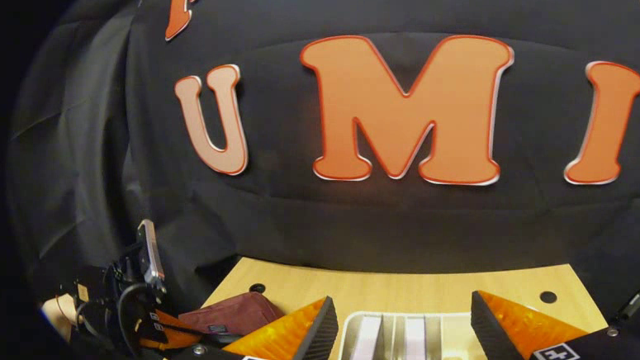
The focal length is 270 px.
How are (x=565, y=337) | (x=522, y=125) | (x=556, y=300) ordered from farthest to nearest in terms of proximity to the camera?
(x=556, y=300)
(x=522, y=125)
(x=565, y=337)

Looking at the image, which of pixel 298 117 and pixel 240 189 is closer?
pixel 298 117

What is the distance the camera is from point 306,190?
0.577 meters

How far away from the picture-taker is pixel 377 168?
0.491 metres

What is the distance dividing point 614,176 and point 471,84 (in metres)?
0.432

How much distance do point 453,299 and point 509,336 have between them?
0.626m

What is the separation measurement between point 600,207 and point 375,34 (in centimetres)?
67.8

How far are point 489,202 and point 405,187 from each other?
183 millimetres

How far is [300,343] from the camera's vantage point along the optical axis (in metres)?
0.095

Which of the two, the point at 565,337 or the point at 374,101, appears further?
the point at 374,101

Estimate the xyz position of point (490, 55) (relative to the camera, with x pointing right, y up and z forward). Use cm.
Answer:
(25.8, 23.5, 31.6)

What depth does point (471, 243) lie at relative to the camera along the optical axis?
0.535 m

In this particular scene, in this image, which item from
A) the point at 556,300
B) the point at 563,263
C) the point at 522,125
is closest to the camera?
the point at 522,125

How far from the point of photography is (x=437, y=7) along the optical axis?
317mm

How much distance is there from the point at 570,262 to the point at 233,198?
0.985 metres

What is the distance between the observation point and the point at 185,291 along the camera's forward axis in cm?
72.9

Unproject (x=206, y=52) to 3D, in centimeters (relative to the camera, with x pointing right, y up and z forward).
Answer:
(-26.7, 30.2, 47.5)

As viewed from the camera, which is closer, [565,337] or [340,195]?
[565,337]

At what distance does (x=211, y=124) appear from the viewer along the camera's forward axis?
55.4 cm

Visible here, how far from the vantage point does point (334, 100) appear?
447 millimetres

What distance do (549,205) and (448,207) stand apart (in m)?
0.241

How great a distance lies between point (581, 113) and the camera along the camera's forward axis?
0.289 meters

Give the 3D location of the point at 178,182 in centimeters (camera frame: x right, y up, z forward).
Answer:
(-39.1, -0.4, 64.8)
